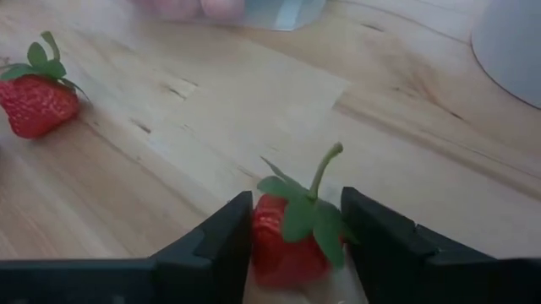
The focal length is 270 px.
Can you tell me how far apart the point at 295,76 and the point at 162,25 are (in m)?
0.10

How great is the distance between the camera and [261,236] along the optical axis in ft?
0.28

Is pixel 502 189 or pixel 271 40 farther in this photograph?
pixel 271 40

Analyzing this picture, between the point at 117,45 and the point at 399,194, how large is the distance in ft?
0.58

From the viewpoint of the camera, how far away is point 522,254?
9.2 centimetres

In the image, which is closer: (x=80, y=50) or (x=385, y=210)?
(x=385, y=210)

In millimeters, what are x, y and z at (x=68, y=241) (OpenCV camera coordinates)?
(-84, 36, 112)

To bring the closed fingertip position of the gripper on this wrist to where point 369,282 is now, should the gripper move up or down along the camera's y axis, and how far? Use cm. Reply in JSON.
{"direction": "down", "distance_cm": 2.0}

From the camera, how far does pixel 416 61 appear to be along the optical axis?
135mm

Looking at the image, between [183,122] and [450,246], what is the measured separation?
0.384ft

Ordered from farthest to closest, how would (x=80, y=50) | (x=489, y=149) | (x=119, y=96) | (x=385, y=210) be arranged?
(x=80, y=50)
(x=119, y=96)
(x=489, y=149)
(x=385, y=210)

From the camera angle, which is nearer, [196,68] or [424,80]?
[424,80]

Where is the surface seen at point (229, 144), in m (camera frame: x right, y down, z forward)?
(-0.019, -0.004, 0.125)

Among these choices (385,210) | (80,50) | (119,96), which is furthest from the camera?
(80,50)

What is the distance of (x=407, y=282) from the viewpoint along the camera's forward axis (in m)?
0.06

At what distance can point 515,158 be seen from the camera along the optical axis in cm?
10.7

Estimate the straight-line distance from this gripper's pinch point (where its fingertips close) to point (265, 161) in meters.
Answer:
0.02

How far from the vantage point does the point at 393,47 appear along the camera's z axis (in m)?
0.14

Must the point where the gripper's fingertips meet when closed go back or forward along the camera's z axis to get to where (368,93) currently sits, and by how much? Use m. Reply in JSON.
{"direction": "forward", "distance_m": 0.021}

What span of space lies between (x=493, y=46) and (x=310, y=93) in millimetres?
87

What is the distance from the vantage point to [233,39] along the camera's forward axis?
0.16m

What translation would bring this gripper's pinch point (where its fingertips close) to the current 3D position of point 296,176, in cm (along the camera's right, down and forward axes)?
(0.0, -0.9, 0.5)

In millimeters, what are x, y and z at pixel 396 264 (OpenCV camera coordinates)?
(31, 28, 68)

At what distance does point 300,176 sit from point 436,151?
0.06 metres

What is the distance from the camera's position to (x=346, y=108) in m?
0.13

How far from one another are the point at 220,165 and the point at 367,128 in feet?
0.22

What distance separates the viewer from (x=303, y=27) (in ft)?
0.51
